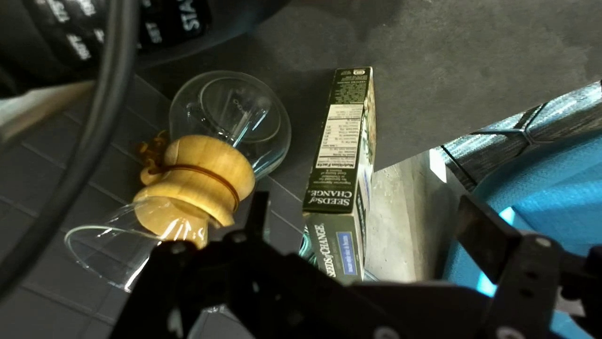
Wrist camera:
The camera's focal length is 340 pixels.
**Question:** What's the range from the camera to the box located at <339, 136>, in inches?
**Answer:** ~10.7 inches

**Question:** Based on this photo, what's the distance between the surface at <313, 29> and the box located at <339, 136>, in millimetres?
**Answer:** ~120 millimetres

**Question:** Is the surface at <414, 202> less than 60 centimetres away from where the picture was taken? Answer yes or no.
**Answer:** no

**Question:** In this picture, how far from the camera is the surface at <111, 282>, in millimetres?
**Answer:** ~300 millimetres

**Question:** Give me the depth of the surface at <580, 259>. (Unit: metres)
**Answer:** ~0.114 metres

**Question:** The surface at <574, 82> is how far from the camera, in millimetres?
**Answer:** ~303 millimetres

